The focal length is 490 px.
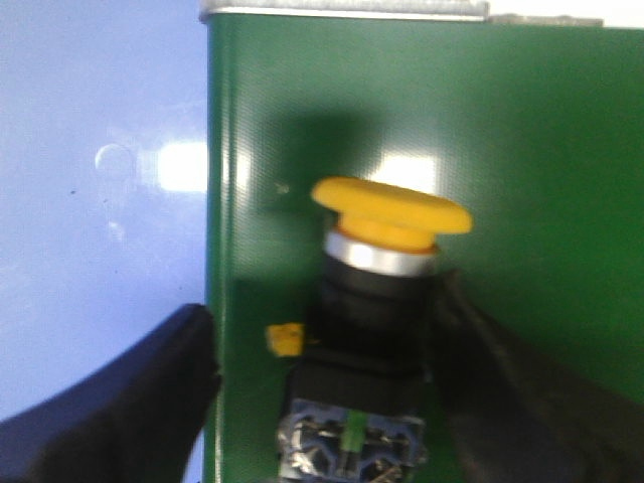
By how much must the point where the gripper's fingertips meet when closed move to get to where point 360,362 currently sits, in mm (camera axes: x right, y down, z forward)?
(8, -4, -14)

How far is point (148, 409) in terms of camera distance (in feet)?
0.254

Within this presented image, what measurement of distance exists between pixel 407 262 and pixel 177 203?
8.9cm

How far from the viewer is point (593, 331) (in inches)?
5.33

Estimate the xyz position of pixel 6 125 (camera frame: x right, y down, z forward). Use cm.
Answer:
(-10.2, -3.1, 16.2)

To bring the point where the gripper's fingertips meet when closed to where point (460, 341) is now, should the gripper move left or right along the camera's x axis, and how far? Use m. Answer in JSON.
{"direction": "right", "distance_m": 0.028}

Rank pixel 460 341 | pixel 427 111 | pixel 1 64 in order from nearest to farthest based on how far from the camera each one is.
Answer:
pixel 460 341
pixel 427 111
pixel 1 64

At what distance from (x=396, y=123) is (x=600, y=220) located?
59 millimetres

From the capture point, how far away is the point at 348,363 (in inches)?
4.01

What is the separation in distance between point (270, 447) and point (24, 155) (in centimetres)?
12.0

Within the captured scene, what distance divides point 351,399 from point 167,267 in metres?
0.090

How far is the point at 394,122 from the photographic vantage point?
0.130 metres

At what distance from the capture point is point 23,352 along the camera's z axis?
0.565 ft

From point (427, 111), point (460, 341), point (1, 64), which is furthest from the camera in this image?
point (1, 64)

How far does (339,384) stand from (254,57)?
0.083 metres

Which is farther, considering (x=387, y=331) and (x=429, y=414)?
(x=429, y=414)

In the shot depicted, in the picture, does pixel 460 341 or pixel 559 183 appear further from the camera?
pixel 559 183

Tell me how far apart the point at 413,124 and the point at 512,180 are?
0.030 meters

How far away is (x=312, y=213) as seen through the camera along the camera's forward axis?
0.436ft

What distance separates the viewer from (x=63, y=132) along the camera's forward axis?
0.530 ft

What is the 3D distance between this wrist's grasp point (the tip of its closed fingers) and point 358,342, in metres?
0.014

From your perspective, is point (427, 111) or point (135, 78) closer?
point (427, 111)

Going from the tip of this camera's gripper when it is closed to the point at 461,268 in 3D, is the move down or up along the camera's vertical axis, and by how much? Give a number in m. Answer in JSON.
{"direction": "up", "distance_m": 0.020}

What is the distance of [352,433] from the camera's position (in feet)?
0.331

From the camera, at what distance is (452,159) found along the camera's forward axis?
0.428ft

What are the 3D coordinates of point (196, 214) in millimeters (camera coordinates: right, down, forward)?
(-41, -2, 163)

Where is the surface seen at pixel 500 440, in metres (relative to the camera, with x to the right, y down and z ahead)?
(0.029, 0.036, 0.082)
